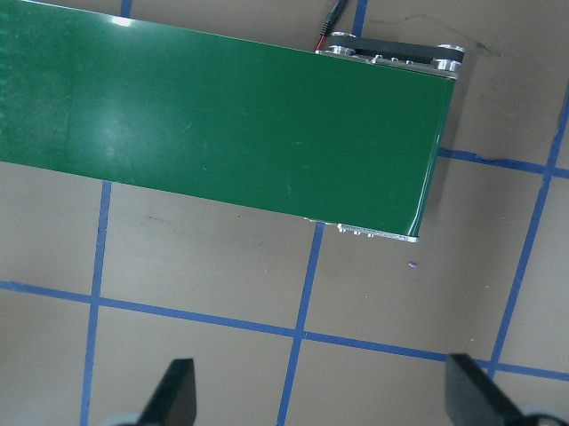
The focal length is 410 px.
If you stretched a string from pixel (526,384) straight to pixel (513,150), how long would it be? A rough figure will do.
11 inches.
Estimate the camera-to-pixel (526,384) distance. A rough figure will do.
20 inches.
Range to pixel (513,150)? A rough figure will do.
18 inches.
